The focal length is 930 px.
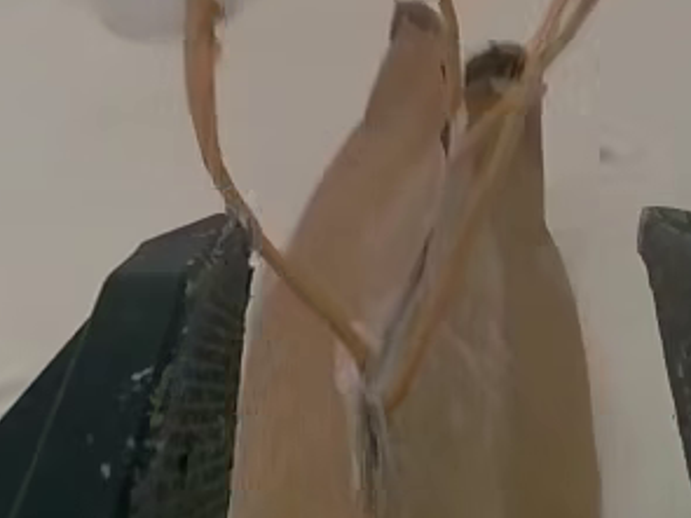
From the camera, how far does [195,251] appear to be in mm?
87

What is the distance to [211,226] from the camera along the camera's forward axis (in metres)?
0.096

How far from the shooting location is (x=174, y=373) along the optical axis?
0.070 metres

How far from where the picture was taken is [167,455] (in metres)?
0.070

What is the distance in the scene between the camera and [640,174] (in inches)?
16.52

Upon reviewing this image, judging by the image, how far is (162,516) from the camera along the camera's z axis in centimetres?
6.9

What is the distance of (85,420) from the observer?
0.226ft
